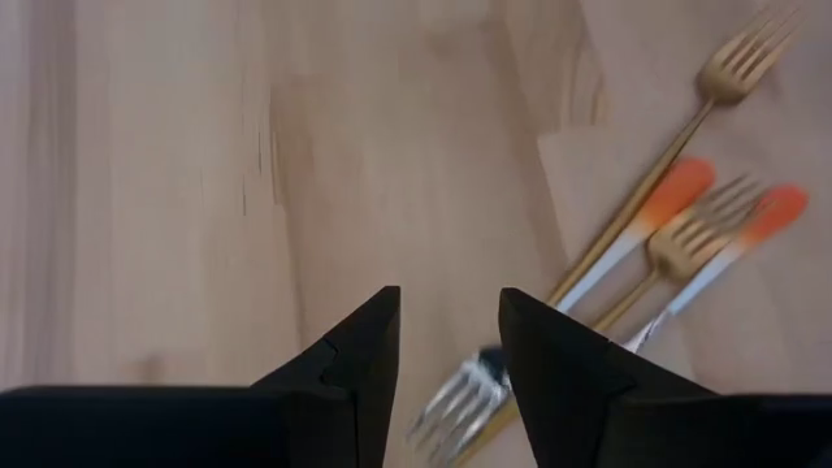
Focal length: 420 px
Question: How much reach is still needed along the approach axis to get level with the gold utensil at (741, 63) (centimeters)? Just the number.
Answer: 15.4

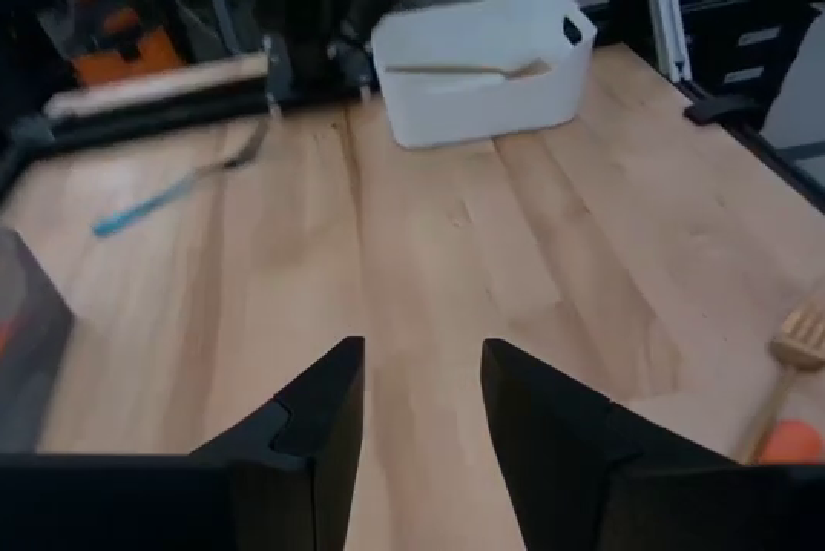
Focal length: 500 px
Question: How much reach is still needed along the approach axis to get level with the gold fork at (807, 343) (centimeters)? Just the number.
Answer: 15.9

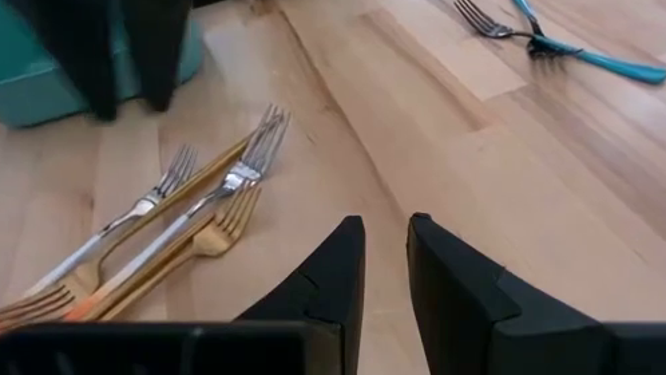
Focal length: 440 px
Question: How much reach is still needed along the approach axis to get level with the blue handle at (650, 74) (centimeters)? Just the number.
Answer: 21.3

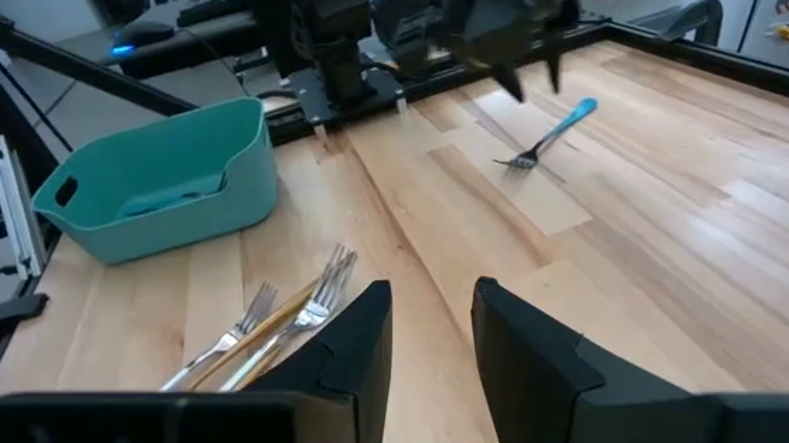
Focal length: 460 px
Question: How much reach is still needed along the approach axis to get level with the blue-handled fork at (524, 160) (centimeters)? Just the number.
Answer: 32.6

